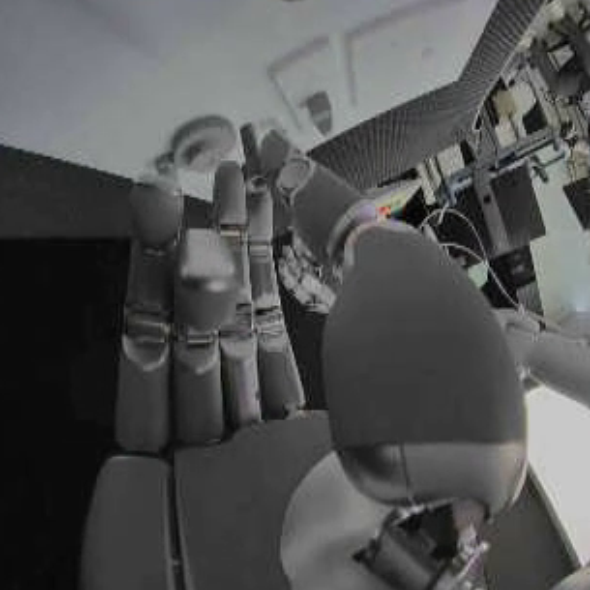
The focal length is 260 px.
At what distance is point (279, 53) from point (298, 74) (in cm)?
3.2

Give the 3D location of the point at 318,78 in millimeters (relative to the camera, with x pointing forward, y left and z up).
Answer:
(198, -20, 155)

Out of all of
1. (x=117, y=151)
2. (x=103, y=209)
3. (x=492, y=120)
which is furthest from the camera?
(x=492, y=120)

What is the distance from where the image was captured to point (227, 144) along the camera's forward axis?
220 mm

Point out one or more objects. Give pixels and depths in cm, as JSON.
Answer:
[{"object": "gear", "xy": [198, 144], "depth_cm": 20.5}]

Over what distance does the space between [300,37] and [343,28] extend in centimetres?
3.4

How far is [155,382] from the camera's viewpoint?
0.252 ft

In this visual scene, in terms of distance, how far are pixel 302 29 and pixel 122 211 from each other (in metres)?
0.255

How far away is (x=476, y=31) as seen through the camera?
0.176 m

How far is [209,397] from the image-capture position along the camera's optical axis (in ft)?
0.275

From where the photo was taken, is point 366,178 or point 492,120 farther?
point 492,120

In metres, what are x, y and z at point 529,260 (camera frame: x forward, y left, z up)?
(2.545, -3.067, 0.292)

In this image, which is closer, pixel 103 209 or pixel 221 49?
pixel 221 49

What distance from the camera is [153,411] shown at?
75 mm

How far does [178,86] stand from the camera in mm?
148

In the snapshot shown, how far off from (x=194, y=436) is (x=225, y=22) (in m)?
0.172

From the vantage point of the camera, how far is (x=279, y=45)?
15.0 centimetres

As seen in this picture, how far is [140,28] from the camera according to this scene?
0.309 ft
